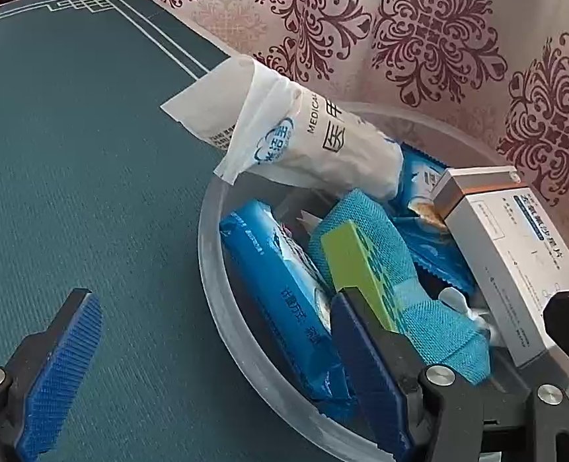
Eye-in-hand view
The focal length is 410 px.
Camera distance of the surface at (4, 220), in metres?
0.184 metres
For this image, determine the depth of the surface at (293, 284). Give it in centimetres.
14.4 centimetres
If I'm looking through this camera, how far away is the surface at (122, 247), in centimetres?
19.3 centimetres
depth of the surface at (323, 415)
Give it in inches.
5.0 inches
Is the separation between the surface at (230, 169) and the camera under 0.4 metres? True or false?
True
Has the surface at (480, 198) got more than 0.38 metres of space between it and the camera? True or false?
False
